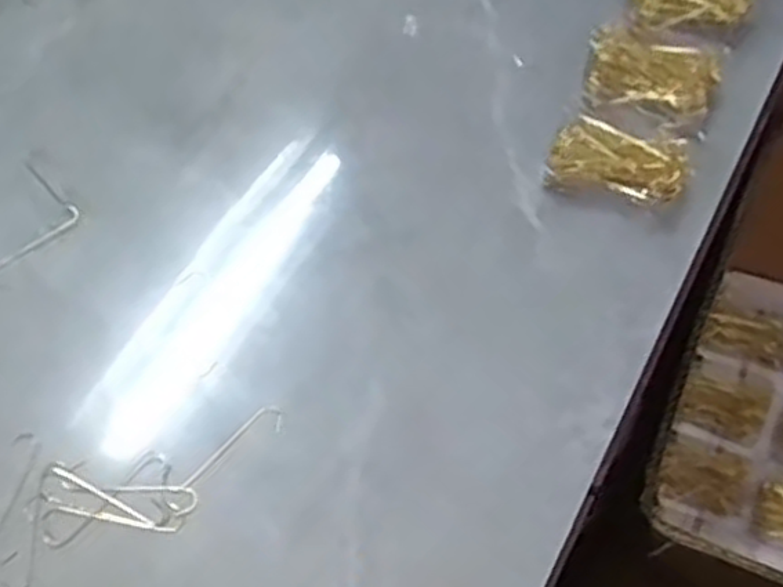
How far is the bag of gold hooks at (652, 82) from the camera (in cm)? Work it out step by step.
Endpoints: (588, 59), (716, 93)
True size ≈ 7.7 cm
Apparent size = √((716 - 588)² + (93 - 59)²) = 132 px
Focal length ≈ 930 px
Depth = focal length × true size / apparent size = 930 × 7.7 / 132 = 54.2 cm
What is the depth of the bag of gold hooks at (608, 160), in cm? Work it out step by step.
Endpoints: (549, 151), (689, 173)
True size ≈ 7.7 cm
Apparent size = √((689 - 549)² + (173 - 151)²) = 142 px
Depth = focal length × true size / apparent size = 930 × 7.7 / 142 = 50.4 cm
